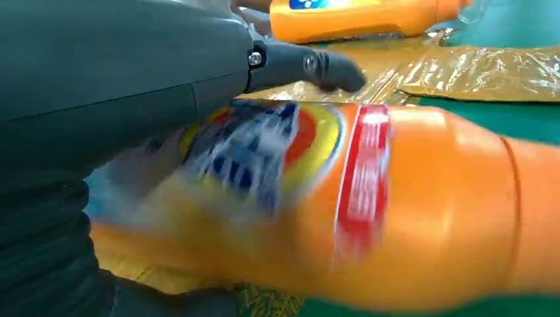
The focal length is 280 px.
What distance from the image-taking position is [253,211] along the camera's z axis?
3.84 inches

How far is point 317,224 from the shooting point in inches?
3.57

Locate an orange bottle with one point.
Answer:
[409, 211]

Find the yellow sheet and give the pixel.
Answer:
(475,73)

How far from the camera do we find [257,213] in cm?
9.7

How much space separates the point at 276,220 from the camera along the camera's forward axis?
0.312ft

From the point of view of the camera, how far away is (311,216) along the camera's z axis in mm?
91

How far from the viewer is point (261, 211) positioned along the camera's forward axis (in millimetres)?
97
